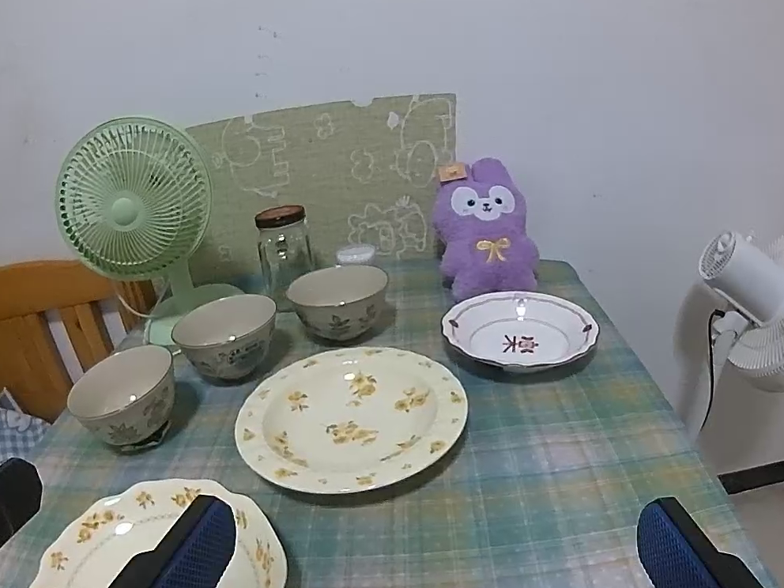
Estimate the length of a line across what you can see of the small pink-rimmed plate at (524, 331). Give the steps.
Real span: about 17.6 cm
Edge pixels: (442, 331), (598, 331)
Apparent span = 598 - 442 = 156 px
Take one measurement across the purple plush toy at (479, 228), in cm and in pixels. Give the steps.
Real span: about 12.5 cm
Edge pixels: (439, 235), (525, 221)
Apparent span = sqrt((525 - 439)^2 + (235 - 221)^2) = 87 px
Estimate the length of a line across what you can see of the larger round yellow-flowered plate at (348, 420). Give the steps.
Real span: about 20.6 cm
Edge pixels: (235, 440), (466, 400)
Apparent span = sqrt((466 - 235)^2 + (440 - 400)^2) = 234 px
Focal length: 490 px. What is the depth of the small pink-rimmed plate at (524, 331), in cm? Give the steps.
Distance from the camera = focal length * real span / apparent span = 490 * 17.6 / 156 = 55.3 cm
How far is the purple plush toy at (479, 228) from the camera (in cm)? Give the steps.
Distance from the camera = focal length * real span / apparent span = 490 * 12.5 / 87 = 70.4 cm
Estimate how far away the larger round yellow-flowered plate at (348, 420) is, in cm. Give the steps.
Distance from the camera = focal length * real span / apparent span = 490 * 20.6 / 234 = 43.1 cm
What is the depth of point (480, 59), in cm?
62.6
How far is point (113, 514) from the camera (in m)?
0.32
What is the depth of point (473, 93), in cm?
65.6
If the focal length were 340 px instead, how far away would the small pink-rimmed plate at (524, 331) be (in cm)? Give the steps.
Distance from the camera = focal length * real span / apparent span = 340 * 17.6 / 156 = 38.4 cm
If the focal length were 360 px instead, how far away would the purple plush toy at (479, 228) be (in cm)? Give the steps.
Distance from the camera = focal length * real span / apparent span = 360 * 12.5 / 87 = 51.7 cm
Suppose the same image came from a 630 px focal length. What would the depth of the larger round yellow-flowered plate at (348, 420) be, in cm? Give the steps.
Distance from the camera = focal length * real span / apparent span = 630 * 20.6 / 234 = 55.5 cm
